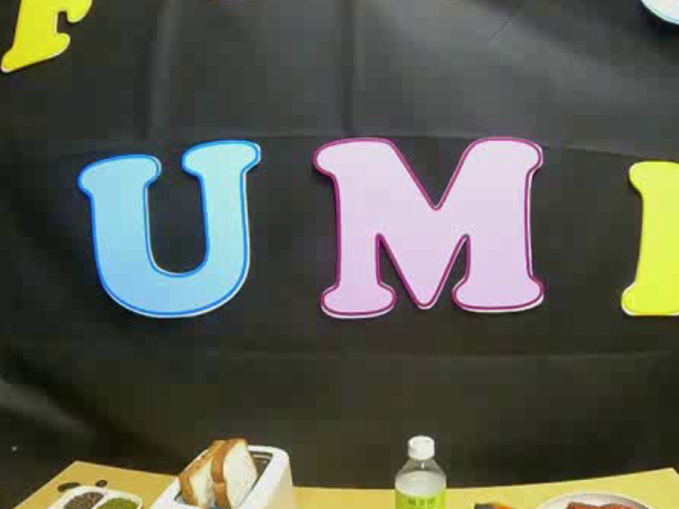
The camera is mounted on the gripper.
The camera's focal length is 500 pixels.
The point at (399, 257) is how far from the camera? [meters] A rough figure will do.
0.78m
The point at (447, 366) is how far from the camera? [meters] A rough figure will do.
0.78m
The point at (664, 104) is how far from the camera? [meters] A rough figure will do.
0.74m
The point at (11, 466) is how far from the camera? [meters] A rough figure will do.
0.88m
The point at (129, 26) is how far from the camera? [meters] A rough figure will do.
0.81m
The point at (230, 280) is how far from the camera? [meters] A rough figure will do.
0.81m
